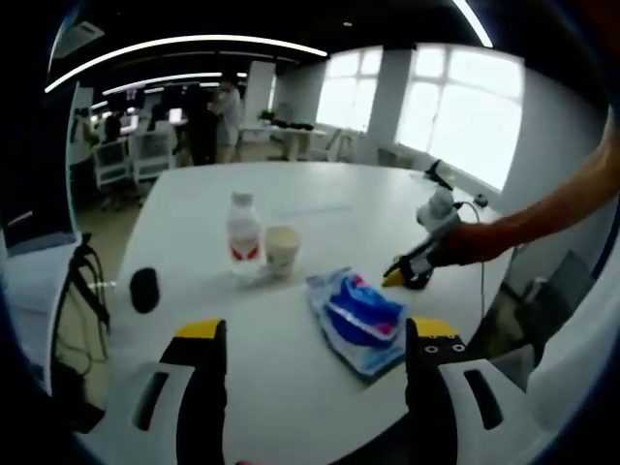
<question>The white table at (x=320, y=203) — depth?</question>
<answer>714 millimeters</answer>
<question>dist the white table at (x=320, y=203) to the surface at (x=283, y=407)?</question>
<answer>618 millimeters</answer>
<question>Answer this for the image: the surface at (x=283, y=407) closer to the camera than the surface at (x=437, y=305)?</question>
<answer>Yes</answer>
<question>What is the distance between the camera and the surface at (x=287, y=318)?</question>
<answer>317 millimeters</answer>
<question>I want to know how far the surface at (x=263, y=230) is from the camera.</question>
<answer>523 millimeters</answer>
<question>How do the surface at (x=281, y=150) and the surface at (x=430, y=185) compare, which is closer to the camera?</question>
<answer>The surface at (x=430, y=185)</answer>
